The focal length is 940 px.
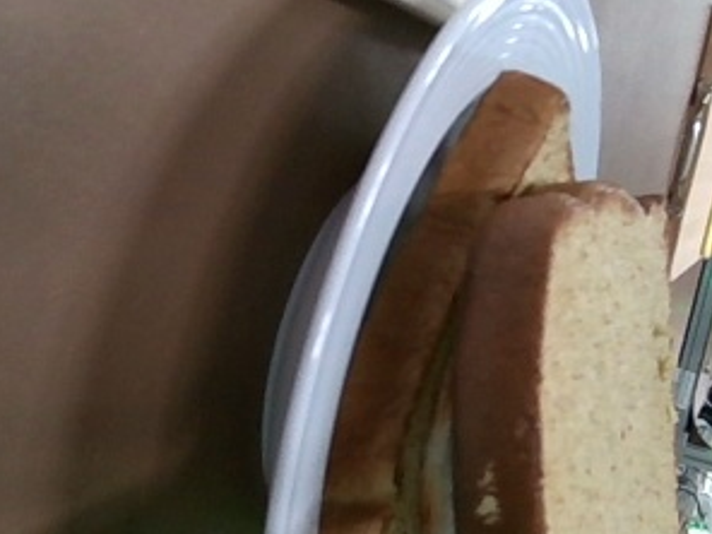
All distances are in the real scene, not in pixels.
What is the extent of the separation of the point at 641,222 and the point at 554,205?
0.066 m

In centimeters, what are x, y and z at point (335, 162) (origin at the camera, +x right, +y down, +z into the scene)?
(-0.5, -2.4, 22.1)

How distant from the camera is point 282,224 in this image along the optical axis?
20.5 centimetres

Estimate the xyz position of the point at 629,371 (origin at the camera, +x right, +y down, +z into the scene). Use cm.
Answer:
(6.7, 2.6, 23.1)

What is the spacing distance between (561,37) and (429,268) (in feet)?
0.269

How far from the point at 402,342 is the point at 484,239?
3.2 cm

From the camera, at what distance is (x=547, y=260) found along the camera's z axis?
0.182 metres

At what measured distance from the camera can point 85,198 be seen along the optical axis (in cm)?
14.8

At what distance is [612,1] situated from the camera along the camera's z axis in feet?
1.440

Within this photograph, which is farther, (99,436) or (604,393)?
(604,393)

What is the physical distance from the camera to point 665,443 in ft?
0.891

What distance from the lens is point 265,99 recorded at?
18.8 centimetres

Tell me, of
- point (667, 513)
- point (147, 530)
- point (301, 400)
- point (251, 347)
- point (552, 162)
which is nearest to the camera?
point (301, 400)

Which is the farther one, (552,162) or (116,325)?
(552,162)

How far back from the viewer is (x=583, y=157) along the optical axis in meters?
0.310

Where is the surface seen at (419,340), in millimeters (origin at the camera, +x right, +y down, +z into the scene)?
(14, 16, 207)

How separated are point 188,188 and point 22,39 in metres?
0.048

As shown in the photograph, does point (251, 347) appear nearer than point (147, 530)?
No

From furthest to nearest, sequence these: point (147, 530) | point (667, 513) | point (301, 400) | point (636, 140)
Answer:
1. point (636, 140)
2. point (667, 513)
3. point (147, 530)
4. point (301, 400)

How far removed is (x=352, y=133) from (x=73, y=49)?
9.7cm

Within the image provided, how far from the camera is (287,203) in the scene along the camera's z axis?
205 mm

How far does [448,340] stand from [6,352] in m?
0.101

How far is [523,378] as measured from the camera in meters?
0.175
